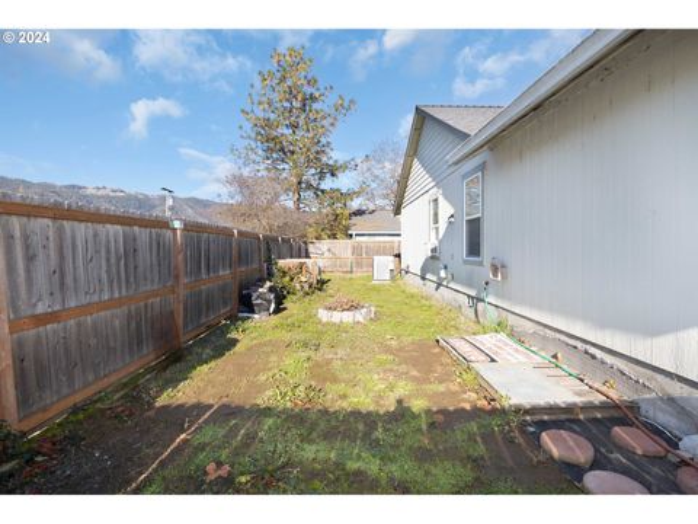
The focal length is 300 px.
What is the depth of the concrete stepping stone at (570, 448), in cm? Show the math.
Opposite edges: (539, 440), (594, 453)
True size ≈ 42.0 cm
Apparent size = √((594 - 539)² + (453 - 440)²) = 57 px
Distance from the camera = focal length · true size / apparent size = 300 · 42.0 / 57 = 221.1 cm
